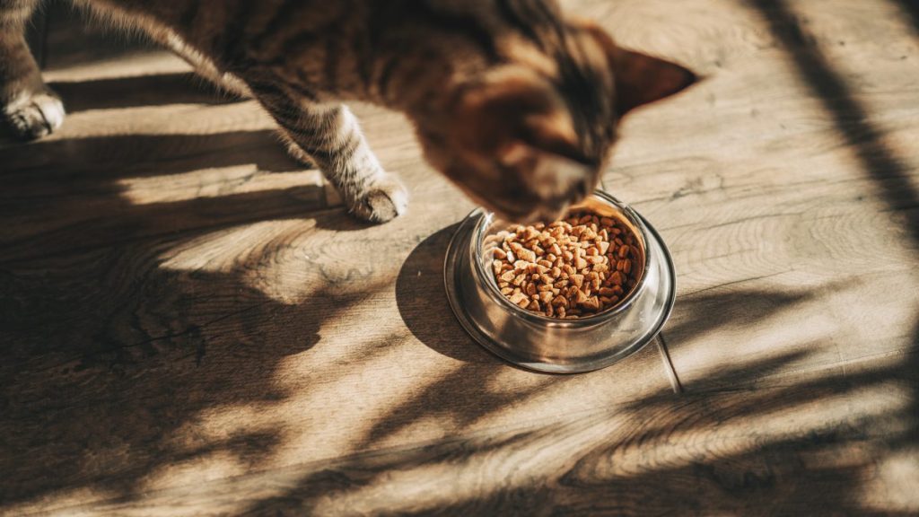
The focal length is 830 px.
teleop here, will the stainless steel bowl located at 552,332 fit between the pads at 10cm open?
no
